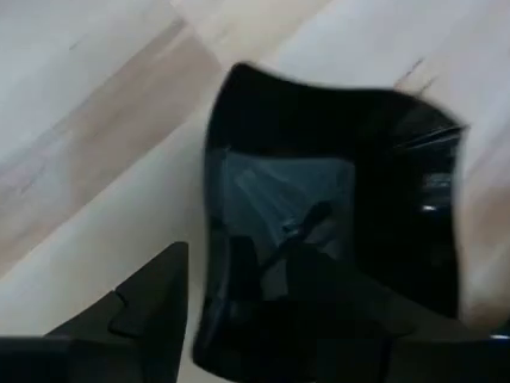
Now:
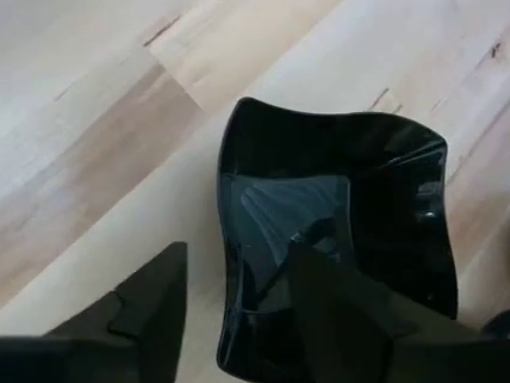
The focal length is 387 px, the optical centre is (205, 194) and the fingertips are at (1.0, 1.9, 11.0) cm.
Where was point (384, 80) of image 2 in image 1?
[417, 51]
